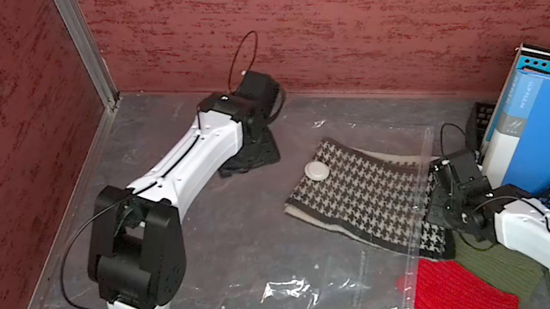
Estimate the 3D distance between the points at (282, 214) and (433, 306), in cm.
34.9
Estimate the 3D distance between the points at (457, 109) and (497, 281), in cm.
46.7
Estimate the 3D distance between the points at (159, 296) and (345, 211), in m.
0.520
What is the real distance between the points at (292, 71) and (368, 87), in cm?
20.4
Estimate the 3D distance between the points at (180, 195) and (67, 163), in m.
0.672
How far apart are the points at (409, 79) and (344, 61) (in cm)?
18.1
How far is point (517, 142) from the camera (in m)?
0.910
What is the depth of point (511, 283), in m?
0.904
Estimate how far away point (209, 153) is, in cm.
60.5
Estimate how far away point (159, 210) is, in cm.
51.4
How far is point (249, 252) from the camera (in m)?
0.980
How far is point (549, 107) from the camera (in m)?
0.868
